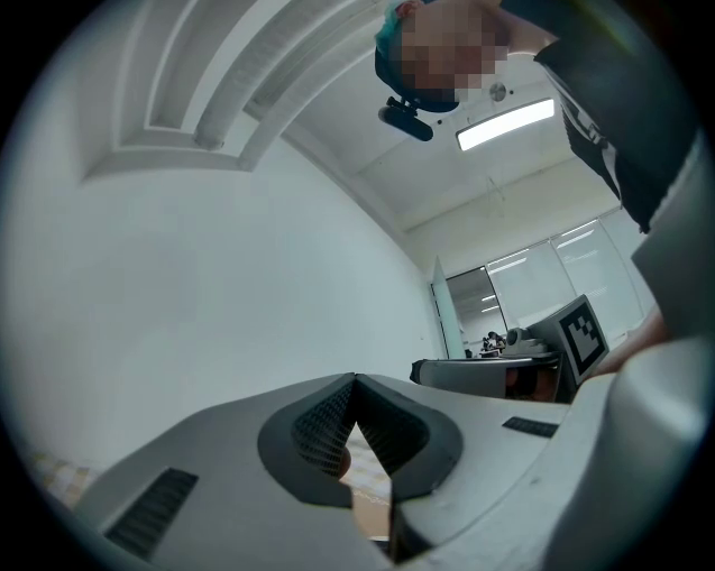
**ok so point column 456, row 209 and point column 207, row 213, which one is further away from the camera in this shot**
Point column 456, row 209.

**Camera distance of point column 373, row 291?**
3.9 ft.

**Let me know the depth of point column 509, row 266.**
6.8 ft.

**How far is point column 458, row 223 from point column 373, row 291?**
8.1 ft.

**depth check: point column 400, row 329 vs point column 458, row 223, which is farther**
Point column 458, row 223.

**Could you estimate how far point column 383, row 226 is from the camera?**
8.1 ft.

